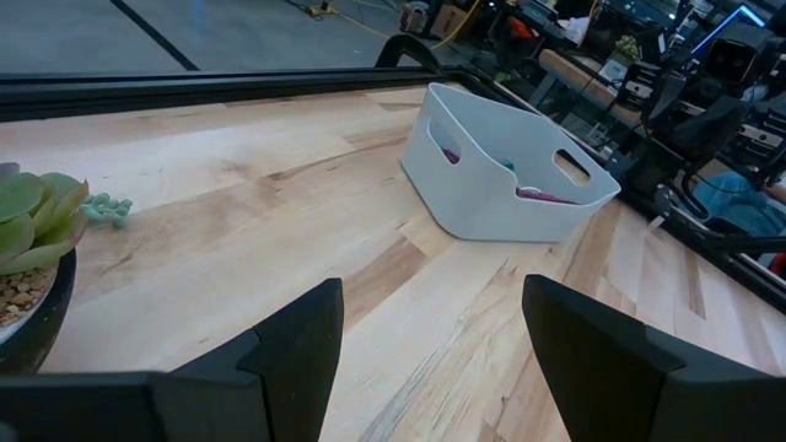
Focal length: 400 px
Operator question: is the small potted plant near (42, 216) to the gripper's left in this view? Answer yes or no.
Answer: Yes.
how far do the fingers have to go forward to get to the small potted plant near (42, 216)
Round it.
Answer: 3 cm.
